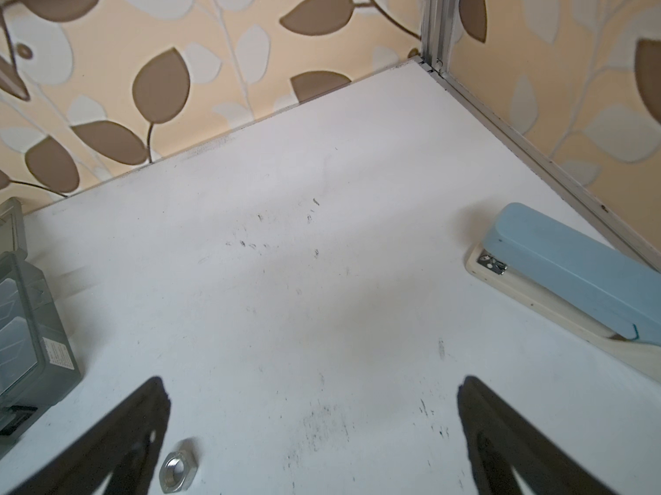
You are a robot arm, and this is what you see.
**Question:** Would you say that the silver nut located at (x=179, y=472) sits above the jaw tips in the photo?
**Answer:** no

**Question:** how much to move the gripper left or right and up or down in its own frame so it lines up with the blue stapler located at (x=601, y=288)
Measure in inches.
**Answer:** 7.3 in to the right, 1.2 in down

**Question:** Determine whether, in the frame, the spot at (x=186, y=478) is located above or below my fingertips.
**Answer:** below

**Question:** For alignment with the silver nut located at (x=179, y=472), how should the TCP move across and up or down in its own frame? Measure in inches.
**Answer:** 4.1 in to the left, 7.1 in down

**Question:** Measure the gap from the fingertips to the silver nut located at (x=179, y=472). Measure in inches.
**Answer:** 8.6 in

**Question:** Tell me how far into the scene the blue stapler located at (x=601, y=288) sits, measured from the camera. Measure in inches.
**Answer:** 7.4 in

